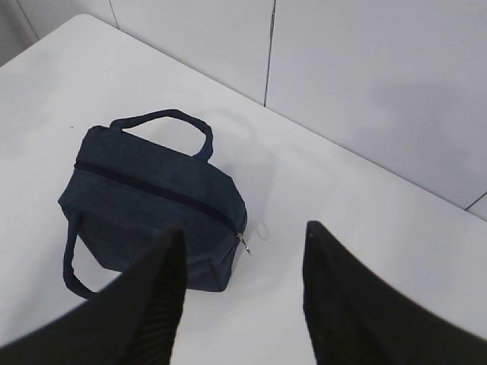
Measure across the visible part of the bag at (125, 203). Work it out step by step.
True size ~ 21.6 cm
Edges: (62, 206), (241, 198)
Size in pixels = sqrt((241 - 62)**2 + (206 - 198)**2) = 179 px
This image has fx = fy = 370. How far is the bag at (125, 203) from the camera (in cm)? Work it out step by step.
Depth = focal length * true size / size in pixels = 370 * 21.6 / 179 = 44.6 cm
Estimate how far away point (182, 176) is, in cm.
43.9
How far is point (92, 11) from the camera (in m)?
0.840
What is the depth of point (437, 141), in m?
0.575
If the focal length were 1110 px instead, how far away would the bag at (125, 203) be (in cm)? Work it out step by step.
Depth = focal length * true size / size in pixels = 1110 * 21.6 / 179 = 133.9 cm
